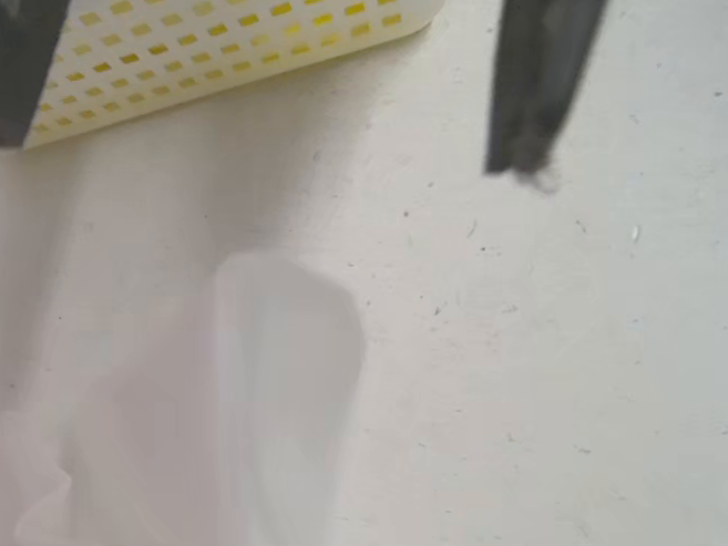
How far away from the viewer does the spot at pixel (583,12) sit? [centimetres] ~8.4 centimetres.
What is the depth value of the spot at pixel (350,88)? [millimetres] ~287 millimetres.
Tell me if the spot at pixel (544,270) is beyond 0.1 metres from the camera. Yes.
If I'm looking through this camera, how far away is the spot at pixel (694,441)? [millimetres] ~242 millimetres.
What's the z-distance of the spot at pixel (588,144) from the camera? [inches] ~10.8 inches.
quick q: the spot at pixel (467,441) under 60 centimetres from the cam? Yes.
